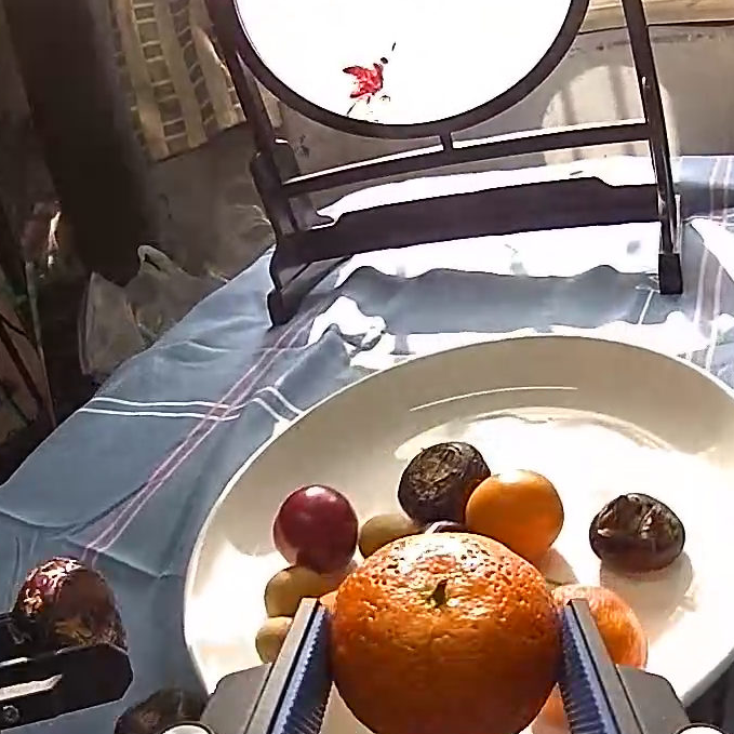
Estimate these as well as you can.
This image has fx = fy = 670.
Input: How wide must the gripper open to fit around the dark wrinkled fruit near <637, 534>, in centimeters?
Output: About 3.4 centimeters.
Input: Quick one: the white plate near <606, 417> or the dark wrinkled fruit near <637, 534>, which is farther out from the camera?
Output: Probably the white plate.
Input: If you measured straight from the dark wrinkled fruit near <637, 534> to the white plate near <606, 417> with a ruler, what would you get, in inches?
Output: That's roughly 3.8 inches.
